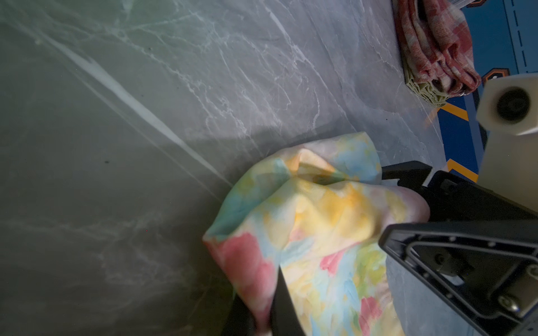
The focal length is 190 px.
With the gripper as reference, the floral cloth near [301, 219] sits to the right.
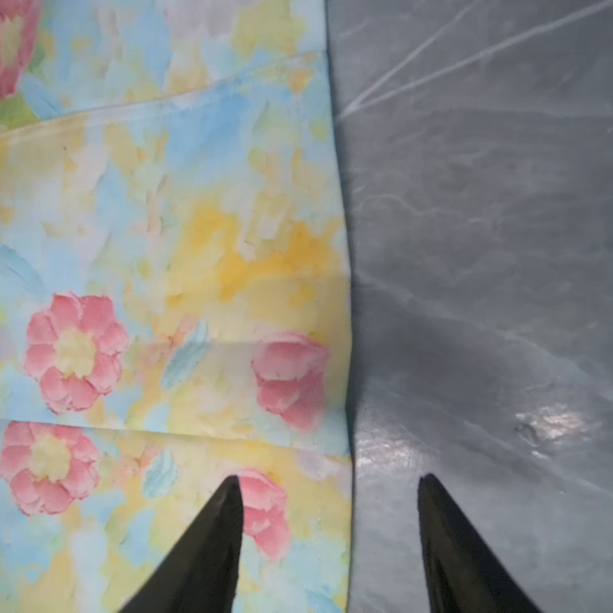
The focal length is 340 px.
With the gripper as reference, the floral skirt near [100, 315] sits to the left.
